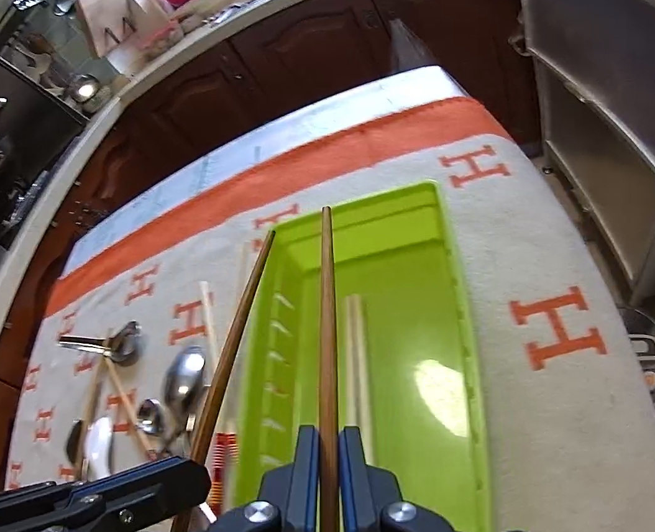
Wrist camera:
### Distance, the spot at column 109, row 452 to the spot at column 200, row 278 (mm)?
181

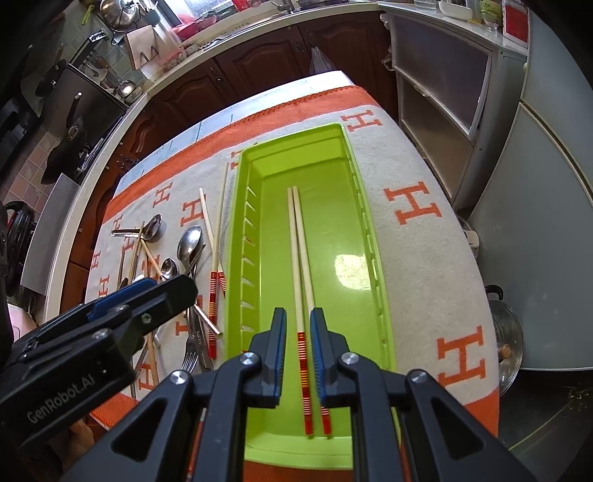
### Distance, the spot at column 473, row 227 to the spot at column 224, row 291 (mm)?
811

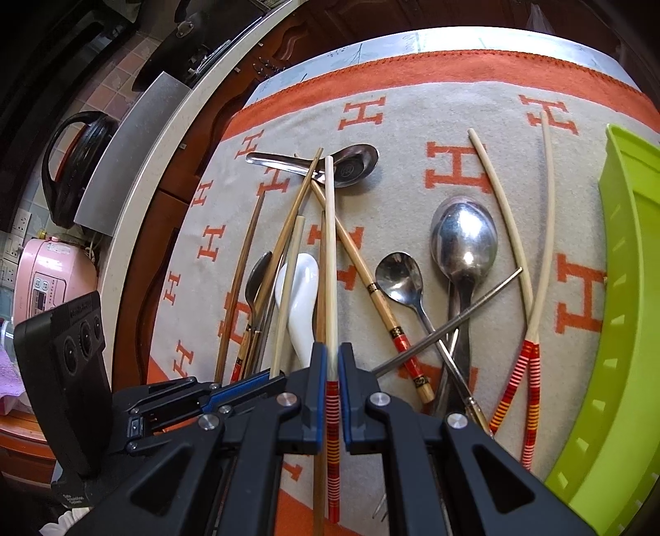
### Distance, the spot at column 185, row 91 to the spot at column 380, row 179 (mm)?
508

